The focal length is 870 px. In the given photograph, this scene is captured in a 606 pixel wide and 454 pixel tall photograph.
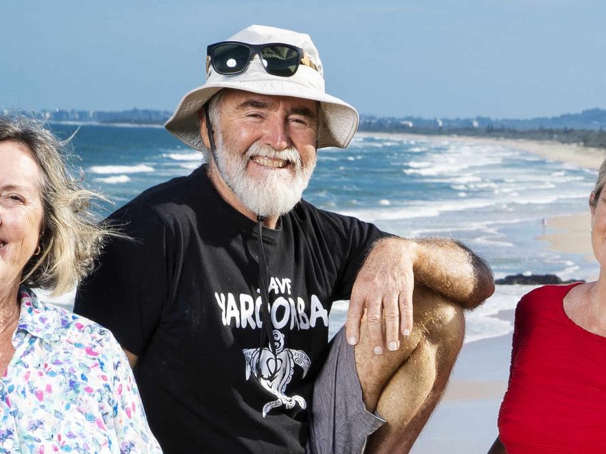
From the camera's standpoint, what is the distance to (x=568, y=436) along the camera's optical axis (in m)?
2.56

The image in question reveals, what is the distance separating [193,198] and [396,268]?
78 centimetres

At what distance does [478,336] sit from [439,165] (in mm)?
40902

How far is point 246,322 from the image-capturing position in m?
3.01

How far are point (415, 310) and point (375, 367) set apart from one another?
257 millimetres

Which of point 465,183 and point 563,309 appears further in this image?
point 465,183

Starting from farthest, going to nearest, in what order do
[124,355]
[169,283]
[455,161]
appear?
1. [455,161]
2. [169,283]
3. [124,355]

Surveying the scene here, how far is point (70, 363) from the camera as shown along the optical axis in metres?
2.27

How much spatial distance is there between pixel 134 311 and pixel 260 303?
0.45 meters

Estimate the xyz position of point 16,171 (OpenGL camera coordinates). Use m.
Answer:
(-0.76, 0.15, -2.31)

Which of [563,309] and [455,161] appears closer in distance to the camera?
[563,309]

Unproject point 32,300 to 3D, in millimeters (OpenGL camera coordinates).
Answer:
(-741, -201, -2383)

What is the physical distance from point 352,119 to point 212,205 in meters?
0.74

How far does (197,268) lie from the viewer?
2.97 meters

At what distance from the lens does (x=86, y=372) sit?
2277mm

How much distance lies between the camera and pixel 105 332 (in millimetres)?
2396

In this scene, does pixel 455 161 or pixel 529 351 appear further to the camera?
pixel 455 161

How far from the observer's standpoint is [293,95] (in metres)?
3.11

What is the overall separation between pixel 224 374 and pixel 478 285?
101cm

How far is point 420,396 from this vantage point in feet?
10.6

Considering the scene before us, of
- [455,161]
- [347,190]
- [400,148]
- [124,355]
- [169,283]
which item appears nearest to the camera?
[124,355]

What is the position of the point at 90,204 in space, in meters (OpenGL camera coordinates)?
(-0.64, 0.07, -2.61)

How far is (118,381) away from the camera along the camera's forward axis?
2338 mm
